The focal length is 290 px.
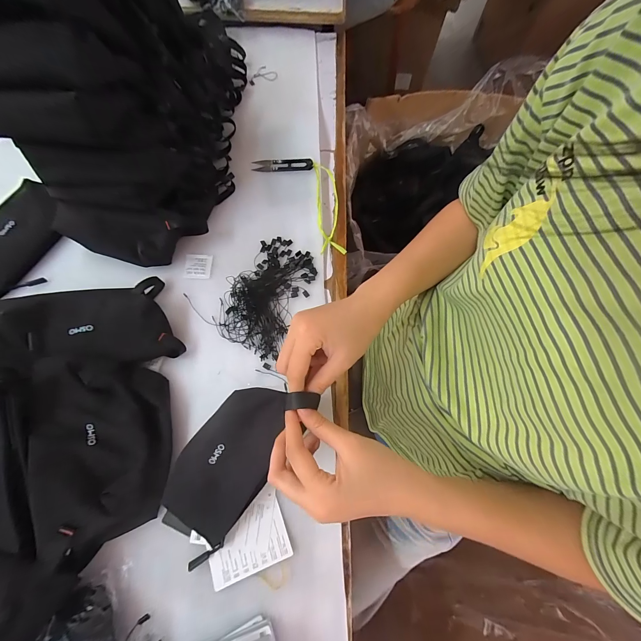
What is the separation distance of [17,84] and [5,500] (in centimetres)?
42.0

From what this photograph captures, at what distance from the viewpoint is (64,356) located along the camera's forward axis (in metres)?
0.332

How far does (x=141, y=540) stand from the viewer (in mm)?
329

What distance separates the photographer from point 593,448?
18.2 cm

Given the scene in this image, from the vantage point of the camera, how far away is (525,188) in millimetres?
225

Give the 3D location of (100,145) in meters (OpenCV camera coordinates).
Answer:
(-0.247, -0.197, 0.326)

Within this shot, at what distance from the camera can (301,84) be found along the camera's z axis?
585 millimetres

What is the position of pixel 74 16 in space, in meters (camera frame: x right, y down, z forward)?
(-0.221, -0.273, 0.261)

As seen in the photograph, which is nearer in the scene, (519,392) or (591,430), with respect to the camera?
(591,430)

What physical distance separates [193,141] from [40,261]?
28.4 centimetres

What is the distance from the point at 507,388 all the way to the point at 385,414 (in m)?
0.159

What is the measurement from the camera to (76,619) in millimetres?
281

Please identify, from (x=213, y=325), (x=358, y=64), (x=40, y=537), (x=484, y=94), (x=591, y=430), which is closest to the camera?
(x=591, y=430)

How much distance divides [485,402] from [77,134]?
0.495m

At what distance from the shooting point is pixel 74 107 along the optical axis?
28.8cm

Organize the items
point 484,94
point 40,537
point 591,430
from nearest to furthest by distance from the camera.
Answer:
point 591,430 < point 40,537 < point 484,94

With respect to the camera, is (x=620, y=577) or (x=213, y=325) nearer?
(x=620, y=577)

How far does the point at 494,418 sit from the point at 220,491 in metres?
0.281

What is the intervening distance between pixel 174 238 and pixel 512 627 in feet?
2.712

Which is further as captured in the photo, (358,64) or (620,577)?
(358,64)

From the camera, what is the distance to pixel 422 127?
0.913m

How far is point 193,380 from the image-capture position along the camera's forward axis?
38.8 centimetres

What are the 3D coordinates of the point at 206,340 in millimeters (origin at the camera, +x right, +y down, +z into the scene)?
(-159, 28, 404)
